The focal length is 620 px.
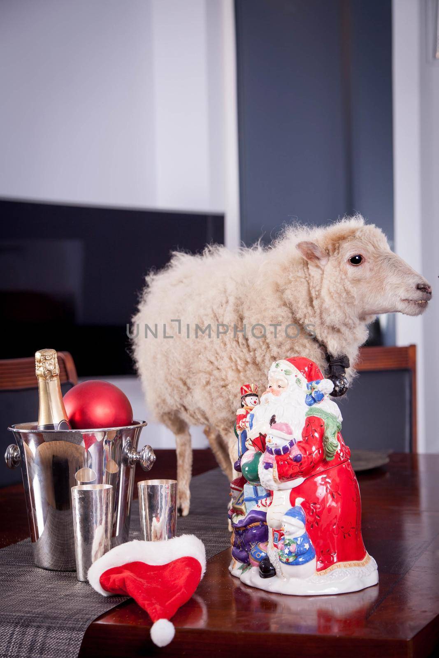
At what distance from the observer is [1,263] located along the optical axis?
107 inches

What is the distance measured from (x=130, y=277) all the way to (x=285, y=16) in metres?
1.70

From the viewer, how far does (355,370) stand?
1.12m

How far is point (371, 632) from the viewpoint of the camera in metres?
0.56

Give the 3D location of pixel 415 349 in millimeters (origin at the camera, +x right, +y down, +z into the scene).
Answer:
(633, 67, 1995)

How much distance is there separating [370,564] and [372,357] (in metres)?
1.37

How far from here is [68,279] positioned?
291cm

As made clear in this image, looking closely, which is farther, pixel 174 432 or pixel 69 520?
pixel 174 432

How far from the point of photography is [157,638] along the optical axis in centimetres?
56

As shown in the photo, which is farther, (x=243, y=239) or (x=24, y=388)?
(x=243, y=239)

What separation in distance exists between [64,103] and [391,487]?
258 centimetres

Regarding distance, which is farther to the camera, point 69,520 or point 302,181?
point 302,181

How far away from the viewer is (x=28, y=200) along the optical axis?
275cm

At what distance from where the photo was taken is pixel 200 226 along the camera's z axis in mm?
3260

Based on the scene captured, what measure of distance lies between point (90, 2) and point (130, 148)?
2.42 feet

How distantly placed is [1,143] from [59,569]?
2597 mm

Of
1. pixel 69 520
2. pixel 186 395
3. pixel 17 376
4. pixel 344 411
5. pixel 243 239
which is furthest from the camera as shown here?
pixel 243 239

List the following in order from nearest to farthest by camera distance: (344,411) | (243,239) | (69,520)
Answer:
(69,520)
(344,411)
(243,239)

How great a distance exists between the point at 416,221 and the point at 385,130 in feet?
1.69

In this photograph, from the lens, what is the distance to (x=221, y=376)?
3.39 feet

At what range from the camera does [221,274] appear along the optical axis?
1.11 meters

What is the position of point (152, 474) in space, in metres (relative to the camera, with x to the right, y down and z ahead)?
(-0.16, 0.34, 1.45)

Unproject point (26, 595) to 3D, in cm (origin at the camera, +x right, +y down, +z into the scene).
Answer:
(-22, 30, 70)
